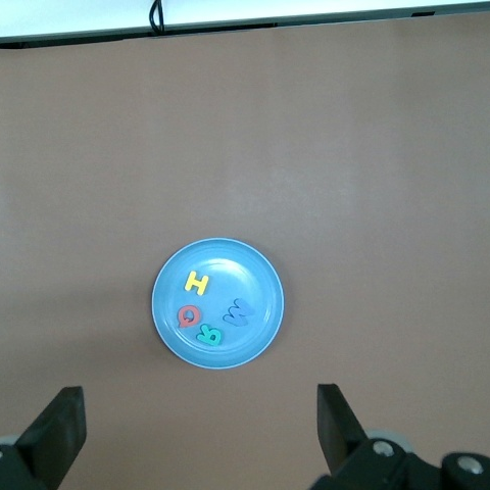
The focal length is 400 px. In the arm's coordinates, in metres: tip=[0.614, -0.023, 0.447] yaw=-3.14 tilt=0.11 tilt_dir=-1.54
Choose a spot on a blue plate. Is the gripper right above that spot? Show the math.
Blue plate: pixel (217, 291)
Going straight down, the gripper lands at: (219, 282)
Error right in the picture ≈ -0.002 m
Error up in the picture ≈ -0.013 m
Picture right, in the arm's axes = (cos(yaw), sin(yaw)) = (cos(-3.14), sin(-3.14)) = (-1.000, -0.002)
Picture up, in the arm's axes = (-sin(yaw), cos(yaw)) = (0.002, -1.000)
Move = error right · picture right + error up · picture up = -0.002 · (-1.000, -0.002) + (-0.013) · (0.002, -1.000) = (0.002, 0.013) m
Target = tip + move = (0.614, -0.023) + (0.002, 0.013) = (0.616, -0.010) m
Length of the move = √(0.002² + 0.013²) = 0.013 m
Lined up (within 0.02 m)? 0.013 < 0.02, so yes
